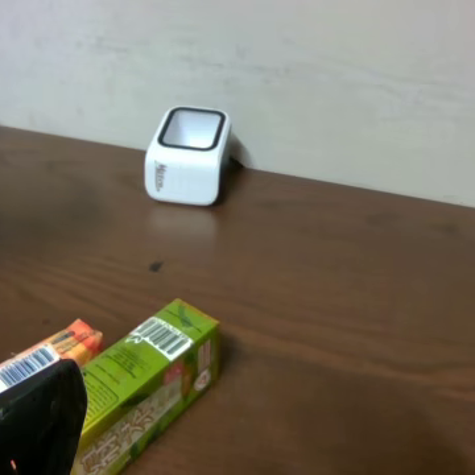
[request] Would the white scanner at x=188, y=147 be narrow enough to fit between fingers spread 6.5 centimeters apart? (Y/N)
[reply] N
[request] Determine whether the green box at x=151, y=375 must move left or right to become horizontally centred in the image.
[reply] right
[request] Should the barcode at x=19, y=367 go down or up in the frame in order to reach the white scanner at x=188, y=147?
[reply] up
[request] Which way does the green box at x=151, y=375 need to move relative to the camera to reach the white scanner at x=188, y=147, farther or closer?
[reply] farther
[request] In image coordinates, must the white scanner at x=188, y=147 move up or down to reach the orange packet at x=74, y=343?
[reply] down
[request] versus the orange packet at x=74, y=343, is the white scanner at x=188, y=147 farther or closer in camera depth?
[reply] farther
